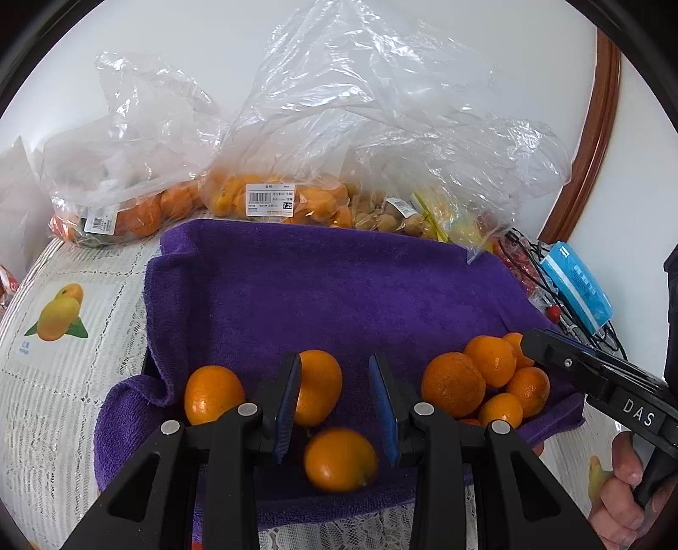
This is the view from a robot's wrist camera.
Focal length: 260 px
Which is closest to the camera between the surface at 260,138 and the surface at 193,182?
surface at 260,138

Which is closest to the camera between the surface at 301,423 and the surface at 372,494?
surface at 372,494

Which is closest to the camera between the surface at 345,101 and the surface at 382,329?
surface at 345,101

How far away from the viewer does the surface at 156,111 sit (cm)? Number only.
12.1

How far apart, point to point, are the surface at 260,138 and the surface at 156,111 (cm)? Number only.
9.0

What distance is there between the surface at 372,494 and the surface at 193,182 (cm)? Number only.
31.0

